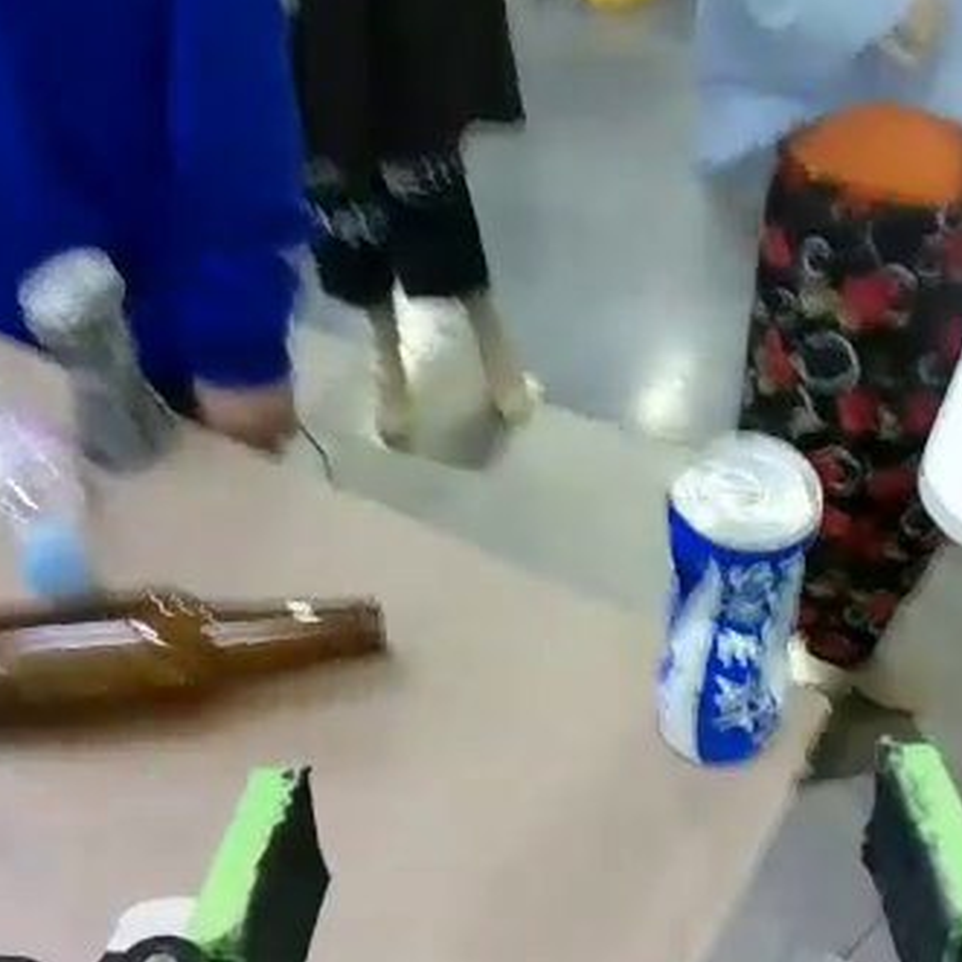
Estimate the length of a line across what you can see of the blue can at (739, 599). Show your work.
Real size ≈ 4.6 cm
Edge pixels: (666, 594), (796, 603)
Apparent size = √((796 − 666)² + (603 − 594)²) = 130 px
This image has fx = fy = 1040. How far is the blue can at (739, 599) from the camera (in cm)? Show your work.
Depth = focal length × real size ÷ apparent size = 1040 × 4.6 ÷ 130 = 36.8 cm
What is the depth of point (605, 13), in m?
4.081
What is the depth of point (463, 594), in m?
0.475
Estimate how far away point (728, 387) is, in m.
2.095
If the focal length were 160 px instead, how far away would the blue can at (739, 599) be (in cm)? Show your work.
Depth = focal length × real size ÷ apparent size = 160 × 4.6 ÷ 130 = 5.7 cm
